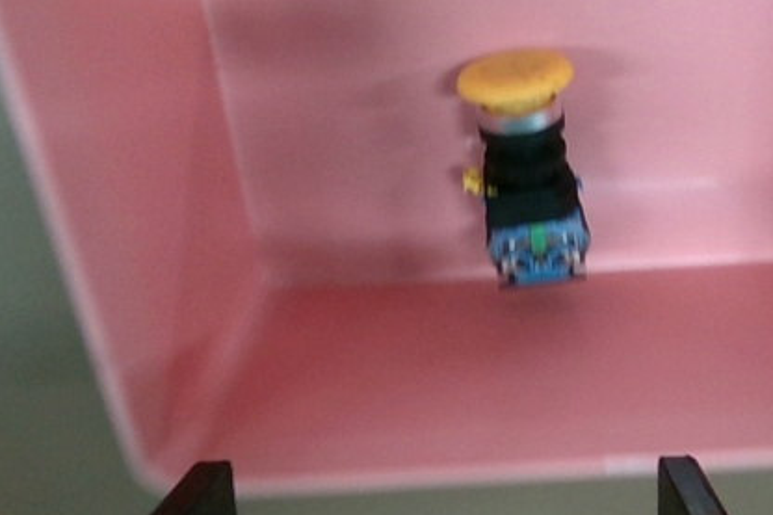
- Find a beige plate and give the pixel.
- I can't answer that: there isn't a beige plate in the photo.
